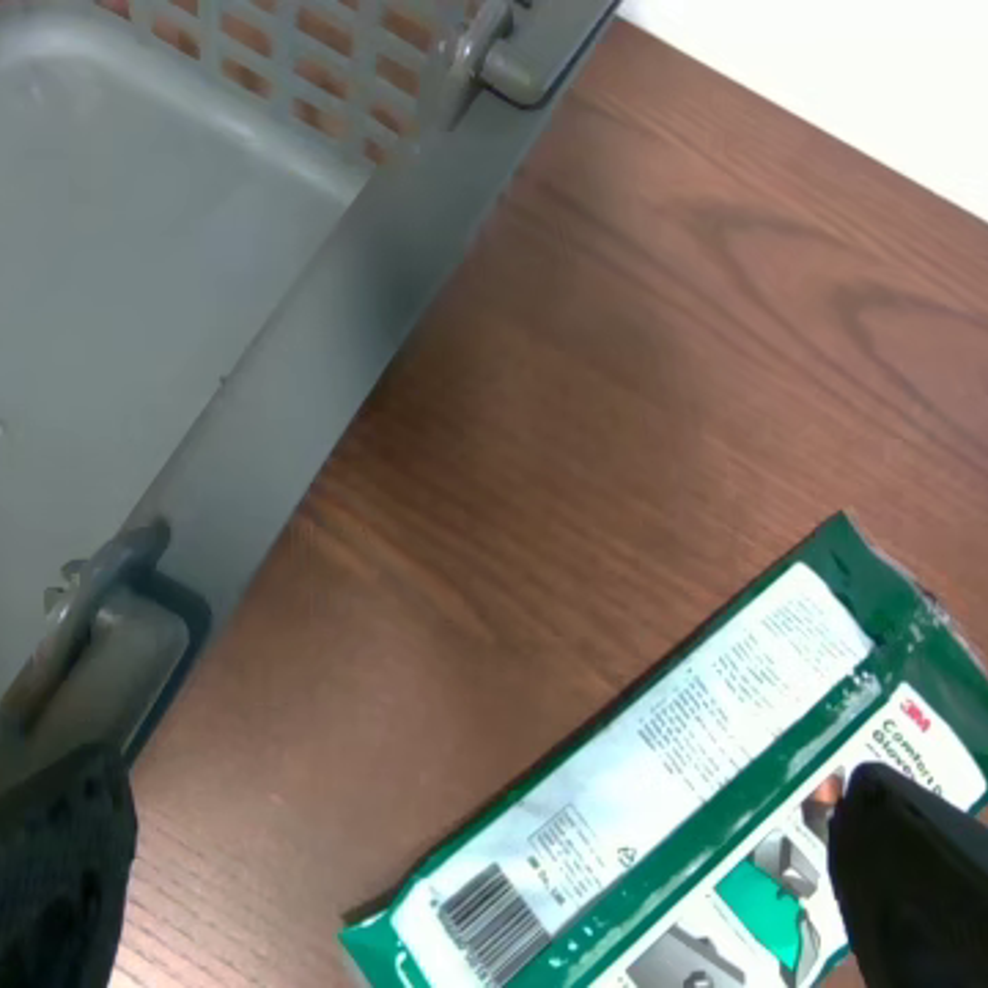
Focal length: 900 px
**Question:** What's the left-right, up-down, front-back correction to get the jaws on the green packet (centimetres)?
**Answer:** 6.7 centimetres to the right, 22.1 centimetres down, 18.2 centimetres forward

